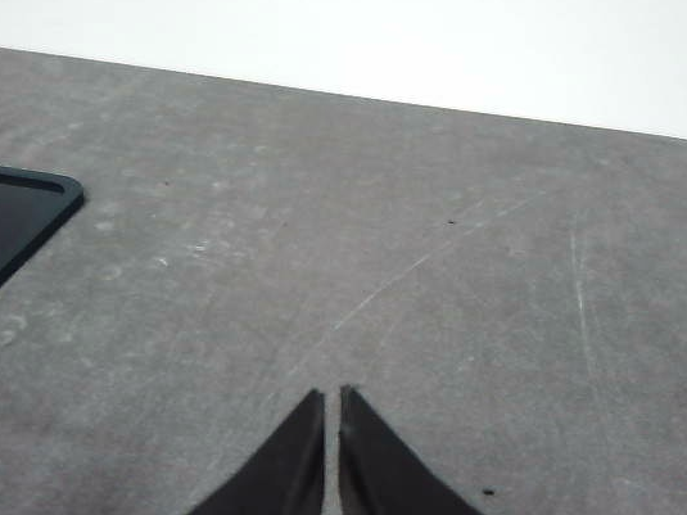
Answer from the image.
Please report the distance between the lens and the bare grey table at 448,284. Measure in millimetres. Answer in JSON.
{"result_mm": 384}

Pixel 45,209 — depth in millimetres? Answer in JSON.
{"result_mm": 391}

Give an estimate of the distance between the bare grey table at 448,284 and pixel 533,450. Measure in millimetres. Answer in JSON.
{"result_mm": 133}

Could you estimate how far pixel 593,411 is from the camera in millimetres? Answer in JSON.
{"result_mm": 300}

does the camera sit more than 100mm from pixel 190,360
Answer in JSON.
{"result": true}

How far is it from pixel 593,411 over to pixel 45,209 in millimetres? Answer in JSON.
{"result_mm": 359}

Compute the norm of the vector from pixel 628,396 to pixel 158,139. Measure in millimetres. Answer in JSON.
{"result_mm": 422}

Does pixel 158,139 lie farther from the camera than pixel 533,450? Answer in JSON.
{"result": true}

